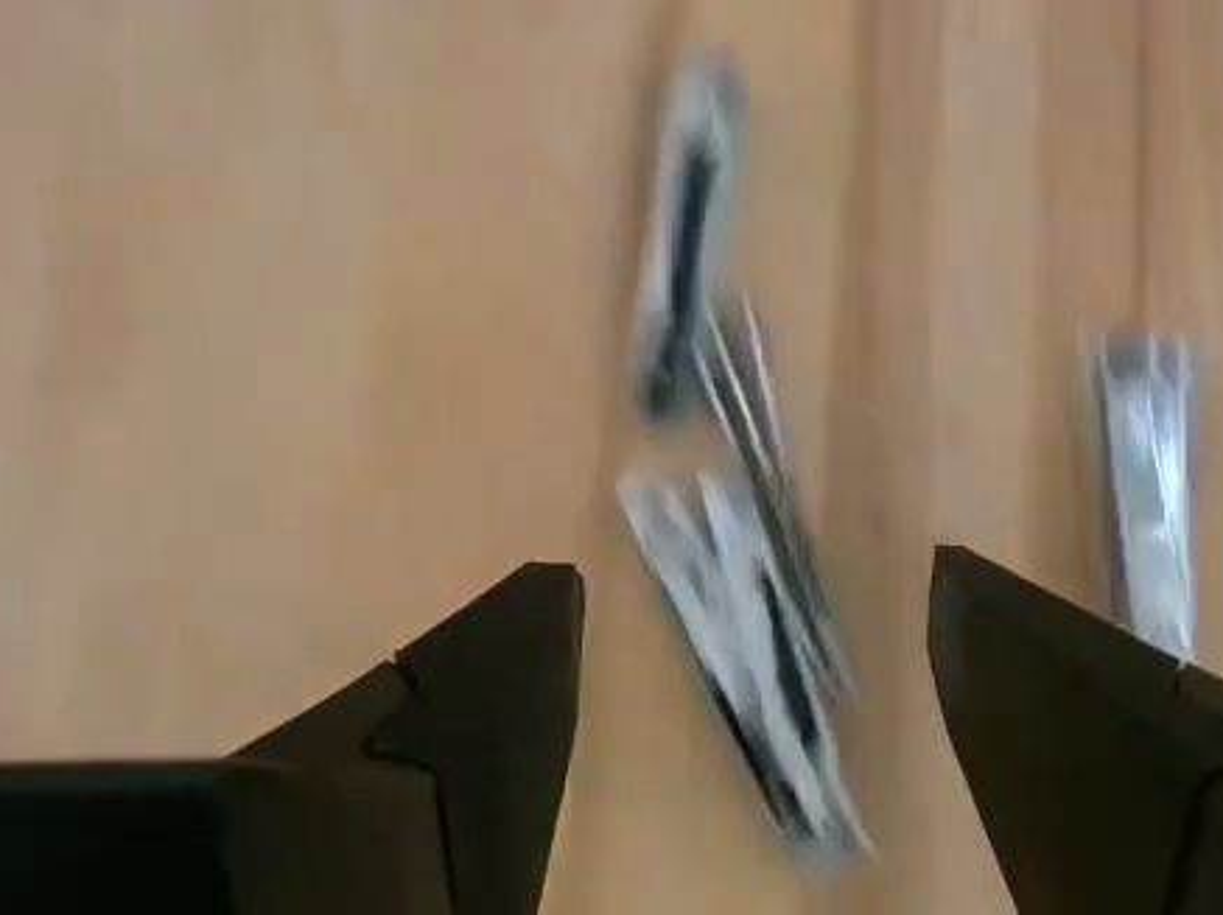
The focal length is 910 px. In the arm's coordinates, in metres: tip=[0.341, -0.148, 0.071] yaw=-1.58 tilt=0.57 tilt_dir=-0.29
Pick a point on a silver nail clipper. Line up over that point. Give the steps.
Silver nail clipper: pixel (731, 594)
Where the gripper would land: (654, 590)
Offset right in the image: about 0.016 m
Offset up in the image: about -0.001 m
Image right, in the arm's axes = (cos(yaw), sin(yaw)) = (cos(-1.58), sin(-1.58)) = (-0.009, -1.000)
Image up, in the arm's axes = (-sin(yaw), cos(yaw)) = (1.000, -0.009)
Move = offset right * image right + offset up * image up = 0.016 * (-0.009, -1.000) + (-0.001) * (1.000, -0.009) = (-0.001, -0.016) m
New position = tip + move = (0.341, -0.148) + (-0.001, -0.016) = (0.340, -0.164) m
Length of the move = sqrt((-0.001)^2 + (-0.016)^2) = 0.016 m
Lined up to begin with (within 0.02 m)? 0.016 < 0.02, so yes
